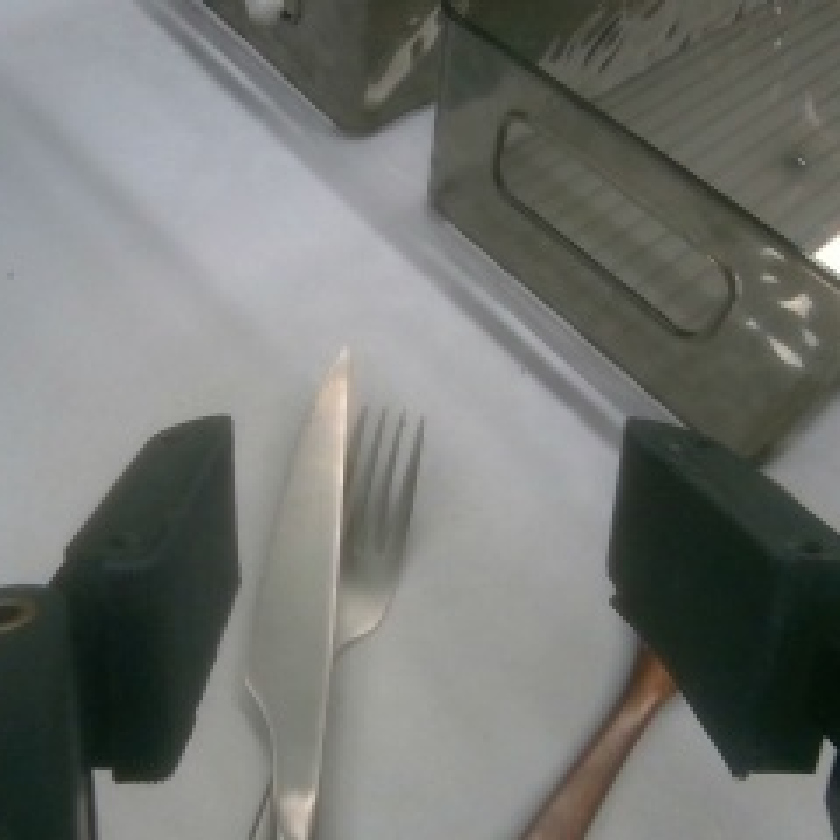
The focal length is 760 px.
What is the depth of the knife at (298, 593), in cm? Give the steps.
Real size: about 1.9 cm
Edge pixels: (260, 589), (333, 597)
Size in the image = sqrt((333 - 260)^2 + (597 - 589)^2) = 73 px
Distance from the camera = focal length * real size / size in the image = 760 * 1.9 / 73 = 19.8 cm
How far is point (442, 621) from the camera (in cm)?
20.5
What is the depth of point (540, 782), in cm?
18.4
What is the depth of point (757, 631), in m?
0.071
